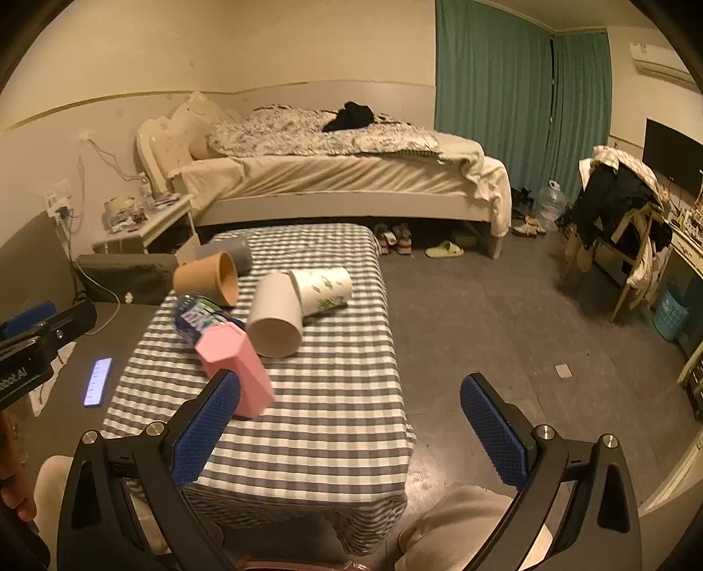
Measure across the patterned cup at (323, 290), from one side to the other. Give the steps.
Physical size ~ 6.2 cm
Edge pixels: (316, 268), (330, 309)
Size in pixels = sqrt((330 - 316)**2 + (309 - 268)**2) = 43 px
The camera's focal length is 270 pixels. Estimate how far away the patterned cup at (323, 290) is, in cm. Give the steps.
Distance = focal length * physical size / size in pixels = 270 * 6.2 / 43 = 38.9 cm
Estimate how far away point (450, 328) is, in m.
1.088
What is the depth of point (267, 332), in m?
0.309
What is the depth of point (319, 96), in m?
2.161
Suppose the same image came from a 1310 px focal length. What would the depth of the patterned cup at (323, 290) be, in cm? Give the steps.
Distance = focal length * physical size / size in pixels = 1310 * 6.2 / 43 = 188.9 cm
